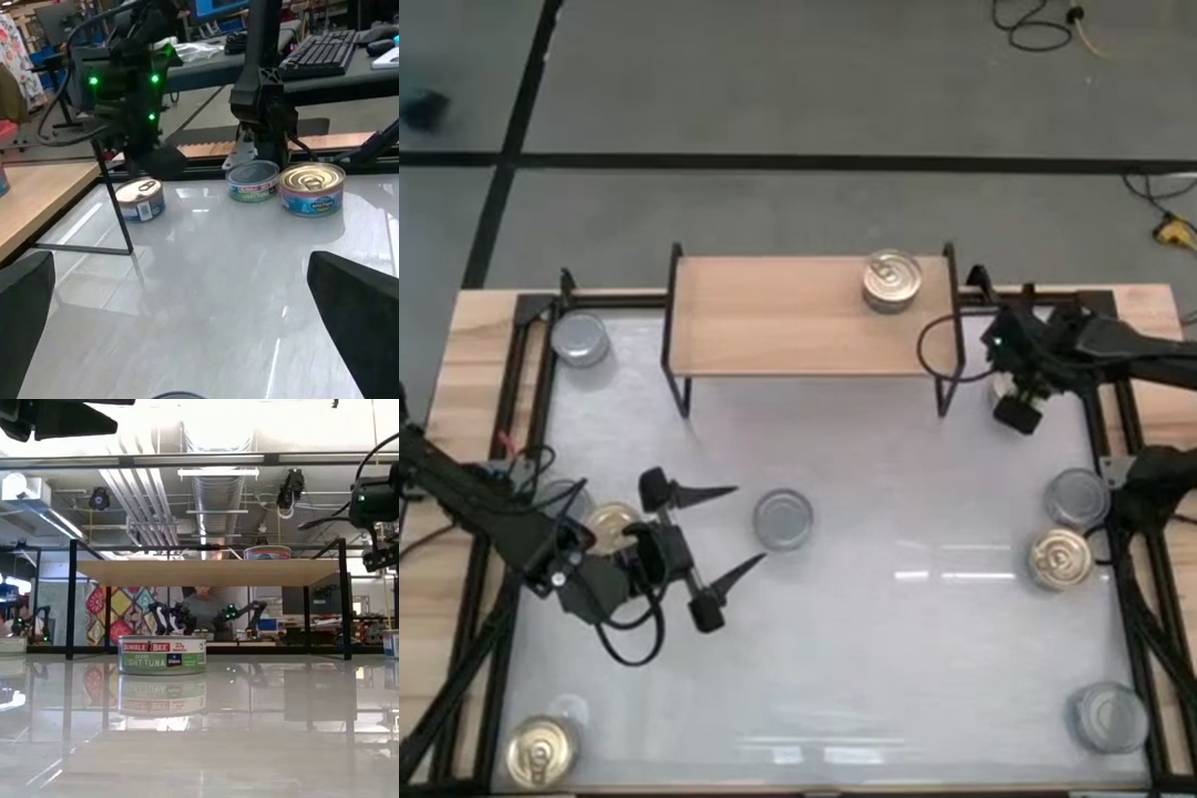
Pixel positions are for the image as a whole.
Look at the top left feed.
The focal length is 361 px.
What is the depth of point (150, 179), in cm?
62.8
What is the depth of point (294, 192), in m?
0.492
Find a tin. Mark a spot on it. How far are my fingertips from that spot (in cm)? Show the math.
Where the fingertips would meet: at (183, 266), depth ≈ 11.0 cm
Tin: at (140, 200), depth ≈ 58.0 cm
Ahead = object depth − fingertip depth = 58.0 − 11.0 = 47.0 cm
Right of the fingertips ≈ -2.7 cm
Down from the fingertips ≈ -2.4 cm
Total distance = √(ahead² + right² + down²) = √(47.0² + (-2.7)² + (-2.4)²) = 47.1 cm
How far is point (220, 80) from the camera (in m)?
0.946
